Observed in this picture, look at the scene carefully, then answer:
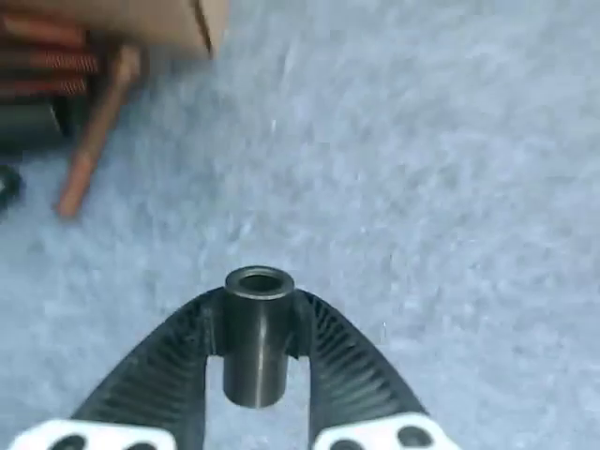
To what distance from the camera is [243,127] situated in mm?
187

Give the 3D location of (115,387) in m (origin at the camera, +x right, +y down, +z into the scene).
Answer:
(-0.035, 0.033, 0.085)

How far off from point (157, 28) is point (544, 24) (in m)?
0.173

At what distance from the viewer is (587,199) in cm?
20.5

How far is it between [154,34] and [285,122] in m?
0.063

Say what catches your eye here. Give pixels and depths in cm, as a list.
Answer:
- slanted bolt [92,136]: 17.3 cm
- black sleeve [255,338]: 11.1 cm

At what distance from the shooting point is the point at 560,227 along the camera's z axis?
0.204 m

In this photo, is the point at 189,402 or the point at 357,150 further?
the point at 357,150

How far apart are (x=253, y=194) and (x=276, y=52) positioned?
0.063 metres

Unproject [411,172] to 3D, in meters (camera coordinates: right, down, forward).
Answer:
(0.054, -0.022, 0.196)

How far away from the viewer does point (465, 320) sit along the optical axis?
7.94 inches

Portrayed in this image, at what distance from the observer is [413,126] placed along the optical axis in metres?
0.195

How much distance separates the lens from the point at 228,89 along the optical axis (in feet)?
0.609

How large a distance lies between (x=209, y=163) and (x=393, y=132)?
3.31 inches

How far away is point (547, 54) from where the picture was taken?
20.0 centimetres

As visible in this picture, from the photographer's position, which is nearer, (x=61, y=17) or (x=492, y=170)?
(x=61, y=17)

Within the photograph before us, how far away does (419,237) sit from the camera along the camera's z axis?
7.80 inches

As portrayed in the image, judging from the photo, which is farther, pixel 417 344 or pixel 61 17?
pixel 417 344
